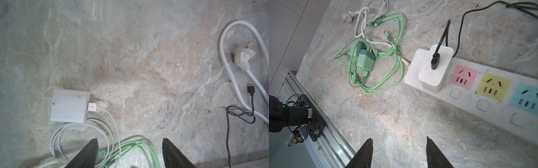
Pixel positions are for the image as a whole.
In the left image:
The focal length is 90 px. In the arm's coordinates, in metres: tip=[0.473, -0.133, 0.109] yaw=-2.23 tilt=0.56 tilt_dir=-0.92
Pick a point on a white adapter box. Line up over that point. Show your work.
White adapter box: pixel (69, 106)
Spot straight below the gripper: (121, 119)
Error right in the image: about -0.087 m
Error up in the image: about 0.030 m
Image right, in the arm's axes = (cos(yaw), sin(yaw)) = (cos(-2.23), sin(-2.23)) = (-0.612, -0.790)
Image up, in the arm's axes = (-sin(yaw), cos(yaw)) = (0.790, -0.612)
Move = error right * image right + error up * image up = -0.087 * (-0.612, -0.790) + 0.030 * (0.790, -0.612) = (0.077, 0.050) m
Goal = tip + move = (0.473, -0.133) + (0.077, 0.050) = (0.550, -0.083) m
Length of the move = sqrt(0.077^2 + 0.050^2) = 0.092 m
Already lined up (within 0.02 m)? 0.092 >= 0.02, so no
